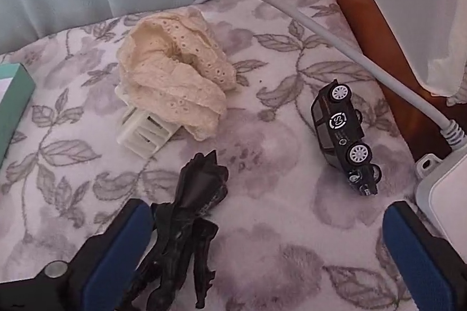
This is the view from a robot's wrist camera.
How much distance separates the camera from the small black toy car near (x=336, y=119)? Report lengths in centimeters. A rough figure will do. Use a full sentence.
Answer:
The small black toy car near (x=336, y=119) has a depth from the camera of 18 cm.
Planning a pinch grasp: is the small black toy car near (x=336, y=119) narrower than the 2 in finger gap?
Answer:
Yes
